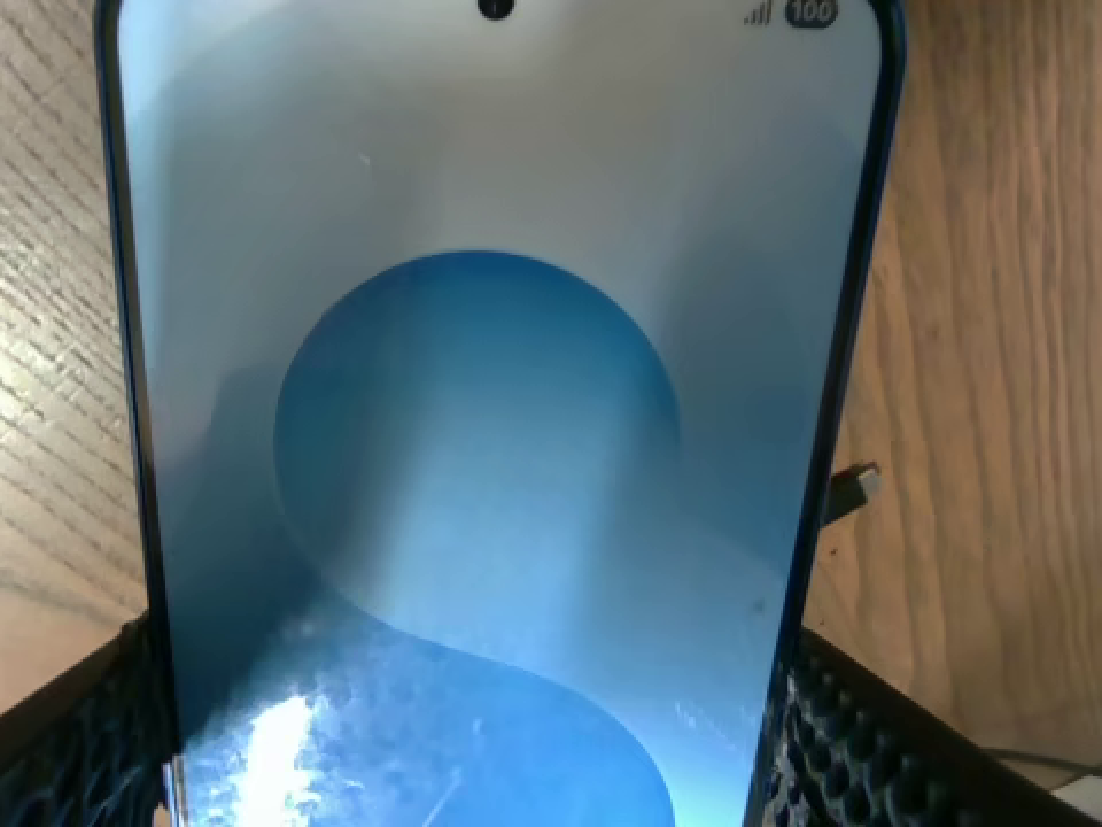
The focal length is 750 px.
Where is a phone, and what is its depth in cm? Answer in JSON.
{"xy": [497, 214], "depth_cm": 7.4}
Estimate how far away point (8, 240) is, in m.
0.149
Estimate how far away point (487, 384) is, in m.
0.079
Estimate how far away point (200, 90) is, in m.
0.071
